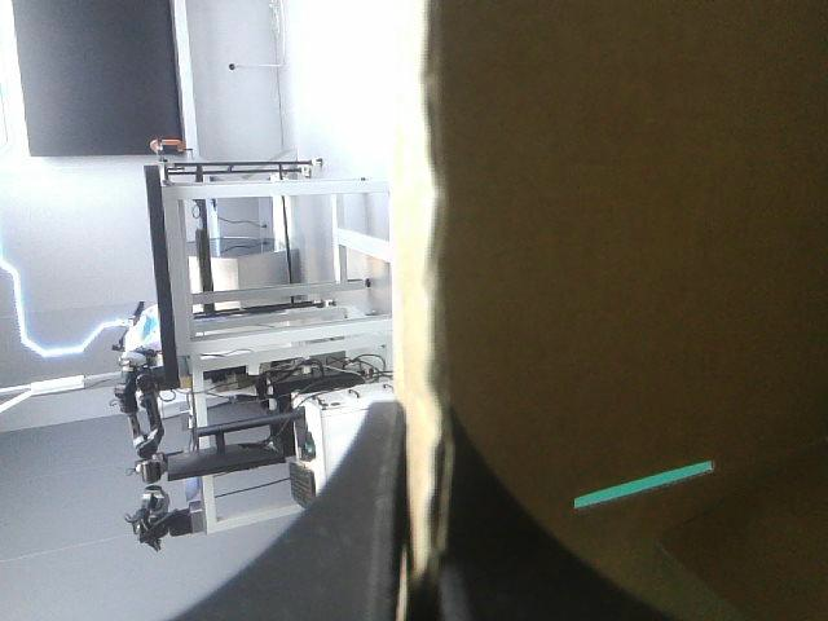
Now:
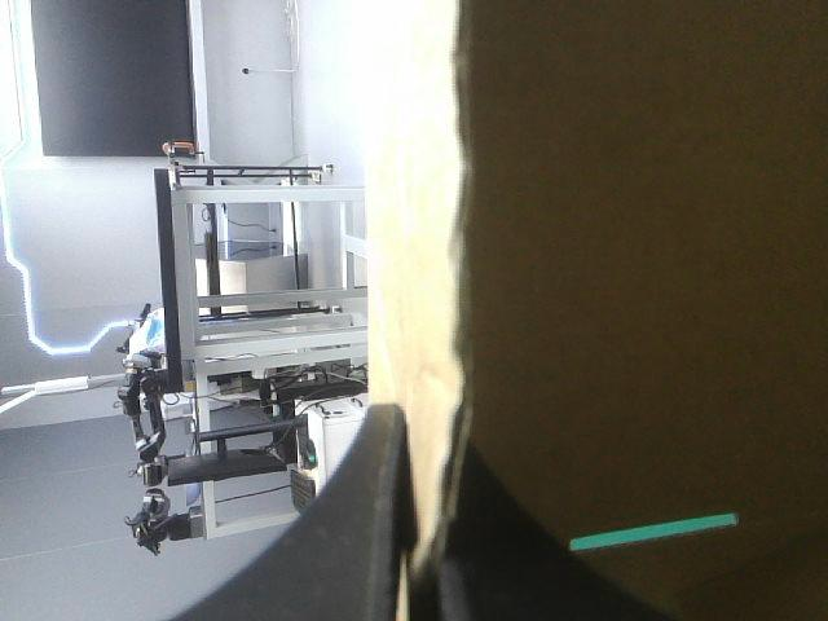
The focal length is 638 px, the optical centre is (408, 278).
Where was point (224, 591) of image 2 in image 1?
on the gripper
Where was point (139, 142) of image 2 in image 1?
[126, 141]
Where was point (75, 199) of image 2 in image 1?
[64, 200]
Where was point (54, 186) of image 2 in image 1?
[42, 187]
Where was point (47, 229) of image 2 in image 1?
[36, 231]
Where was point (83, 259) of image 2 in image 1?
[74, 259]
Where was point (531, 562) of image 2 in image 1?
on the gripper
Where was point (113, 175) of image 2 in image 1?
[101, 174]
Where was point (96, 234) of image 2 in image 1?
[86, 234]
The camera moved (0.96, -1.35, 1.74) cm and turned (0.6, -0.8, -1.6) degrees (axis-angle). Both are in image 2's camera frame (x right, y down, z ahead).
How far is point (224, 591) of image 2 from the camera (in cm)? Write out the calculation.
Same point in image 1: it moves with the camera, so can't triangulate
Depth ≈ 6.3 cm
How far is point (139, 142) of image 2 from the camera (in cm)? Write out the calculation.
Same point in image 1: (126, 141)
Lens distortion: small
Without the rotation = (126, 141) rotated by (-0.6, 0.8, 1.6) degrees = (141, 141)
Disparity in x = 141 − 139 = 2 px, too small to triangulate
Depth ≈ 434.5 cm
